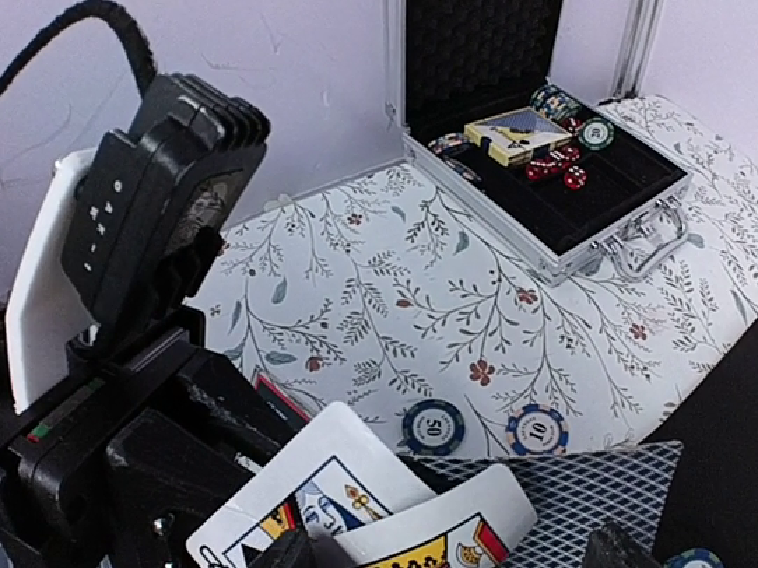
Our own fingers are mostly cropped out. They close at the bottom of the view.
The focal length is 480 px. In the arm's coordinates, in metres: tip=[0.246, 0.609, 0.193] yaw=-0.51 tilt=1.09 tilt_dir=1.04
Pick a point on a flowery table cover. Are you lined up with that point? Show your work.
Flowery table cover: at (368, 293)
Spot straight below the gripper: (450, 550)
Gap right in the image ~ -0.052 m
Gap up in the image ~ 0.215 m
Image right, in the arm's axes = (cos(yaw), sin(yaw)) = (cos(-0.51), sin(-0.51)) = (0.873, -0.488)
Image up, in the arm's axes = (-sin(yaw), cos(yaw)) = (0.488, 0.873)
Move = gap right * image right + gap up * image up = -0.052 * (0.873, -0.488) + 0.215 * (0.488, 0.873) = (0.060, 0.213) m
New position = tip + move = (0.246, 0.609) + (0.060, 0.213) = (0.306, 0.822) m
Length of the move = sqrt(0.060**2 + 0.213**2) = 0.221 m
Lined up (within 0.02 m)? 0.221 >= 0.02, so no
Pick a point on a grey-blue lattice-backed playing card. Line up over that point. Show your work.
Grey-blue lattice-backed playing card: at (576, 493)
Spot straight below the gripper: (450, 550)
Gap right in the image ~ 0.029 m
Gap up in the image ~ 0.012 m
Image right, in the arm's axes = (cos(yaw), sin(yaw)) = (cos(-0.51), sin(-0.51)) = (0.873, -0.488)
Image up, in the arm's axes = (-sin(yaw), cos(yaw)) = (0.488, 0.873)
Move = gap right * image right + gap up * image up = 0.029 * (0.873, -0.488) + 0.012 * (0.488, 0.873) = (0.031, -0.004) m
New position = tip + move = (0.246, 0.609) + (0.031, -0.004) = (0.277, 0.605) m
Length of the move = sqrt(0.031**2 + (-0.004)**2) = 0.031 m
Lined up to begin with (within 0.02 m)? 0.031 >= 0.02, so no
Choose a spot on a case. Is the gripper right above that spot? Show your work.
Case: at (467, 37)
Spot straight below the gripper: (450, 550)
Gap right in the image ~ 0.030 m
Gap up in the image ~ 0.428 m
Image right, in the arm's axes = (cos(yaw), sin(yaw)) = (cos(-0.51), sin(-0.51)) = (0.873, -0.488)
Image up, in the arm's axes = (-sin(yaw), cos(yaw)) = (0.488, 0.873)
Move = gap right * image right + gap up * image up = 0.030 * (0.873, -0.488) + 0.428 * (0.488, 0.873) = (0.235, 0.359) m
New position = tip + move = (0.246, 0.609) + (0.235, 0.359) = (0.481, 0.968) m
Length of the move = sqrt(0.235**2 + 0.359**2) = 0.429 m
Lined up (within 0.02 m)? 0.429 >= 0.02, so no
